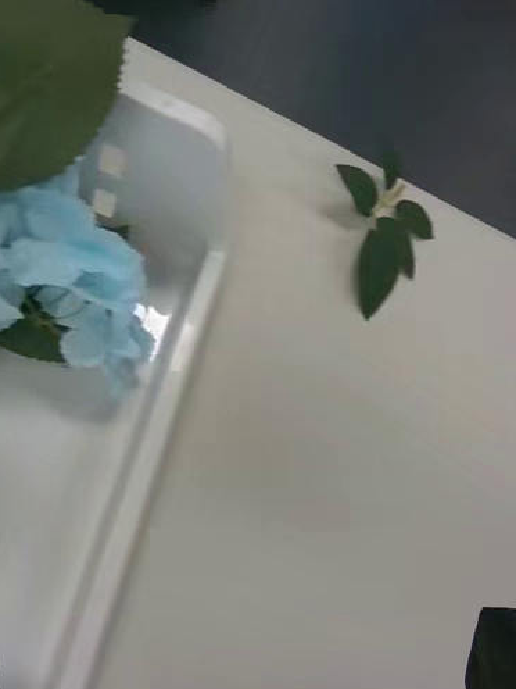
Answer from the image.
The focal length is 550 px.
Prompt: If you measured from the camera, would pixel <176, 231> or pixel <157, 28> be closer?
[A] pixel <176, 231>
[B] pixel <157, 28>
Response: [A] pixel <176, 231>

Prompt: Which one's nearer, pixel <433, 436> or pixel <92, 471>?
[A] pixel <92, 471>
[B] pixel <433, 436>
Response: [A] pixel <92, 471>

Prompt: Quick one: depth of pixel <106, 150>?
[A] 724 millimetres
[B] 481 millimetres
[C] 319 millimetres
Response: [C] 319 millimetres

Prompt: If you stretched a string from pixel <176, 231> straight to pixel <384, 524>, how long would it be?
[A] 519 millimetres
[B] 250 millimetres
Response: [B] 250 millimetres

Prompt: Give the depth of pixel <156, 388> relative to the camera.
[A] 346 millimetres
[B] 1380 millimetres
[C] 2755 millimetres
[D] 691 millimetres
Response: [A] 346 millimetres

Prompt: what's the real distance pixel <92, 471> to pixel <433, 436>
[A] 2426 millimetres
[B] 1146 millimetres
[C] 541 millimetres
[D] 256 millimetres
Response: [D] 256 millimetres

Prompt: Could you estimate how far pixel <384, 524> is from the camera?
[A] 212 millimetres
[B] 697 millimetres
[C] 385 millimetres
Response: [C] 385 millimetres

